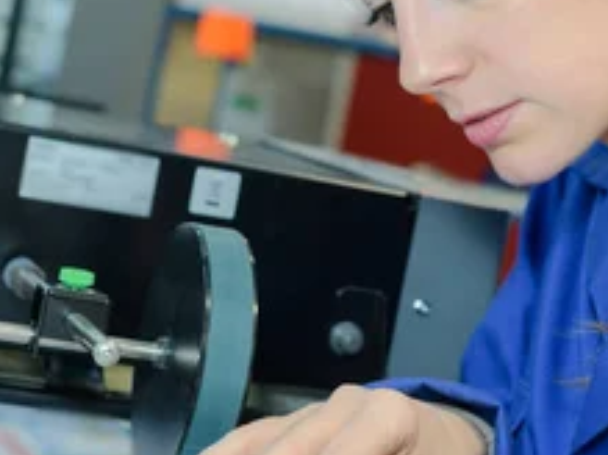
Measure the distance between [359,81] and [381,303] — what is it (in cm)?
357

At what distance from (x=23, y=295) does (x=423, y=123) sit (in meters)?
3.79

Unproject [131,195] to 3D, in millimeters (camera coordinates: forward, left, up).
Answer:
(1045, 117, 22)

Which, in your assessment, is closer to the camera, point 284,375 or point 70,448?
point 70,448

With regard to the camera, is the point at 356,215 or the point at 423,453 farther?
the point at 356,215

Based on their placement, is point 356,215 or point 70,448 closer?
point 70,448

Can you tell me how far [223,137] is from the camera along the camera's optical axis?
1453 millimetres

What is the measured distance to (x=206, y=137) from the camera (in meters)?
1.39

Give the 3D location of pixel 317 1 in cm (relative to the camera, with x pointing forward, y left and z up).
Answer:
(462, -4, 69)

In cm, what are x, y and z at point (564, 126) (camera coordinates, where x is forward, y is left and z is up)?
(91, -16, 6)

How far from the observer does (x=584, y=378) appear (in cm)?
96

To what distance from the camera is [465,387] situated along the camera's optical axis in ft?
3.26

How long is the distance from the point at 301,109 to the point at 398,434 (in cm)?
376

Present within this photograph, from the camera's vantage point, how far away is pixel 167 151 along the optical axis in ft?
3.49

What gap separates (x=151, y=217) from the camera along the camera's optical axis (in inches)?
41.4

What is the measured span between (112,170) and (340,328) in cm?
20

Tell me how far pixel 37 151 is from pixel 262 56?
3510mm

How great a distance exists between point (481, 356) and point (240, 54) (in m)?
3.19

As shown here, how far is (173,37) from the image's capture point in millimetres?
4377

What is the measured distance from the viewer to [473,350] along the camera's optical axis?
3.58 ft

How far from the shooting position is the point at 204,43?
4.18 metres
